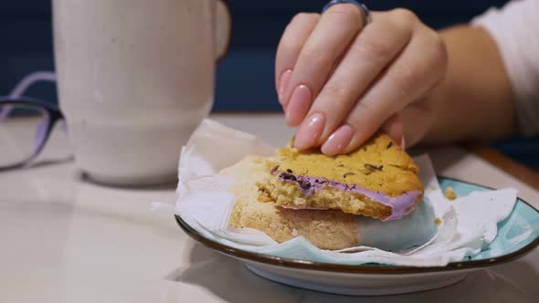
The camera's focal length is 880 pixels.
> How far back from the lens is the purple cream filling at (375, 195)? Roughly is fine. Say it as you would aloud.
thirty-five centimetres
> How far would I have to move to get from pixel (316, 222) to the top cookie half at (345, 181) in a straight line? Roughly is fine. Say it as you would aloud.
two centimetres
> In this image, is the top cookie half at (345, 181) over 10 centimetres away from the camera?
yes
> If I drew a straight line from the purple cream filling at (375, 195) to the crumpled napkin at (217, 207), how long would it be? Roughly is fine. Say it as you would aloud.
six centimetres
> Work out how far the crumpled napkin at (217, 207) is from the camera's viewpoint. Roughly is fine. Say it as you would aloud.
thirty-six centimetres
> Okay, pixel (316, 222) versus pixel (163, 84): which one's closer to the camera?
pixel (316, 222)
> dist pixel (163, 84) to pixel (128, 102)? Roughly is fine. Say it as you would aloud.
two centimetres
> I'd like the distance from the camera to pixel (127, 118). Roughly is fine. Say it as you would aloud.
forty-eight centimetres
